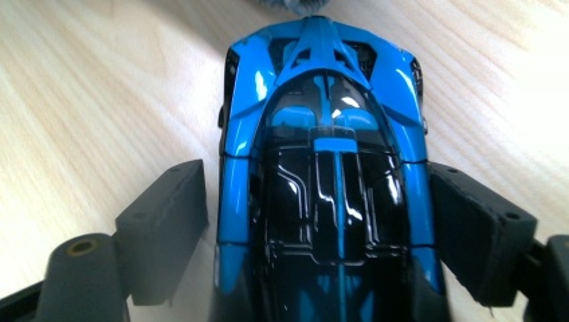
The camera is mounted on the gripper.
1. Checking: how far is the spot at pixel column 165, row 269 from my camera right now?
Maybe 2.5 inches.
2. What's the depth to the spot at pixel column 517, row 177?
The depth is 4.5 inches.
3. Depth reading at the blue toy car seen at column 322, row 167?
Looks like 2.7 inches.
